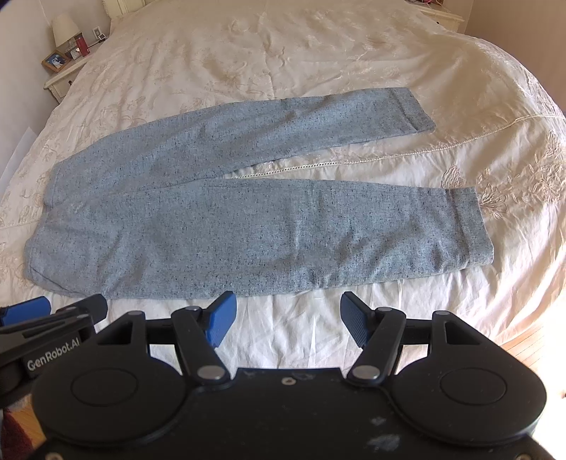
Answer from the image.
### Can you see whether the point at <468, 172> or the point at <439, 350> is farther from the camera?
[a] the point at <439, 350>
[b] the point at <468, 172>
[b] the point at <468, 172>

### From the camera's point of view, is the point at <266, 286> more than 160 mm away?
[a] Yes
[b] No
[a] Yes

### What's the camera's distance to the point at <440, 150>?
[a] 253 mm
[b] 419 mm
[b] 419 mm

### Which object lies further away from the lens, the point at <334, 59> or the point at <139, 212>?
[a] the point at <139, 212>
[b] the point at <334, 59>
[b] the point at <334, 59>

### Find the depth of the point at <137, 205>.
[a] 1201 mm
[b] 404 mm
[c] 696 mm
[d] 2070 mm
[b] 404 mm

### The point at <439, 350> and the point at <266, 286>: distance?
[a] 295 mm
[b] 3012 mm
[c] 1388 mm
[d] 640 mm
[a] 295 mm

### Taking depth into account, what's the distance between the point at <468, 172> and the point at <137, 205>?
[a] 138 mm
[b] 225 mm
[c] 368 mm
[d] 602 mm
[d] 602 mm

